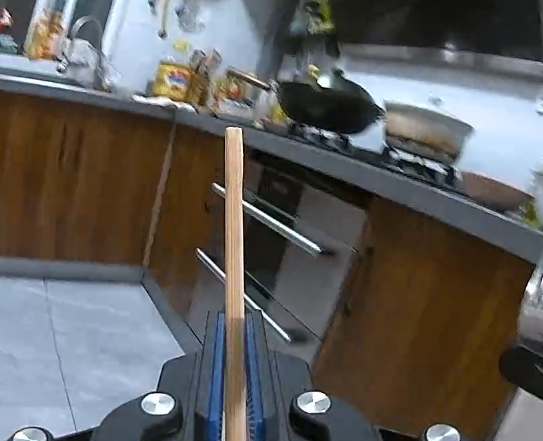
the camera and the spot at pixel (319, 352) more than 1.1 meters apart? No.
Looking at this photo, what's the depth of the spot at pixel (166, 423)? 0.07 meters.
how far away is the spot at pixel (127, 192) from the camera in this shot 1.56 meters.
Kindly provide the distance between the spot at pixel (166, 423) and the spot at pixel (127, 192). 1.60 meters.
